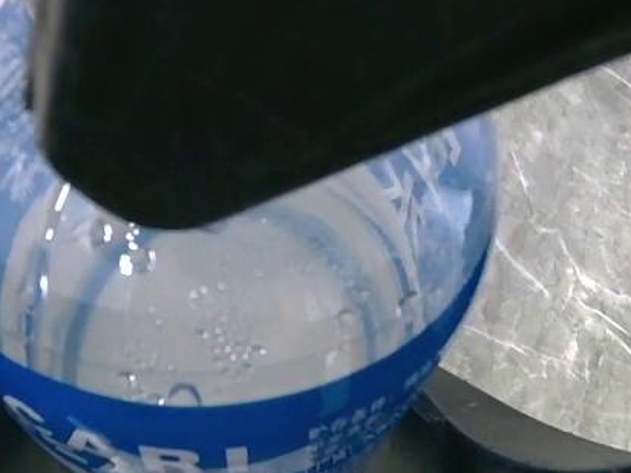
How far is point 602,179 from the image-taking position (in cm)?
34.5

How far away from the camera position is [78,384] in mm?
63

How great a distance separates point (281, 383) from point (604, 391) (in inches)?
10.98

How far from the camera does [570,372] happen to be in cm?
30.1

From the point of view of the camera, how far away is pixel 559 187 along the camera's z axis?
340mm

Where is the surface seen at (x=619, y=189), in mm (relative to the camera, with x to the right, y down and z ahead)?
(164, -26, 344)

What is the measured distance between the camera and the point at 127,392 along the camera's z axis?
64mm

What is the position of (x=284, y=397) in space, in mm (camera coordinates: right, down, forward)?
(-4, 18, 67)

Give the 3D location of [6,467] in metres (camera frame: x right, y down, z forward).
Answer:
(-0.046, 0.034, 0.083)

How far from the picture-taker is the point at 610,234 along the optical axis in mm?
333

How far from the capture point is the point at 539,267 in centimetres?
32.0

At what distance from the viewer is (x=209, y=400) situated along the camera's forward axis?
0.07 m

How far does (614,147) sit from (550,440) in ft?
1.05

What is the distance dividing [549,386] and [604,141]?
0.15 meters

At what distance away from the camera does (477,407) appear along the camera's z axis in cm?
8.9
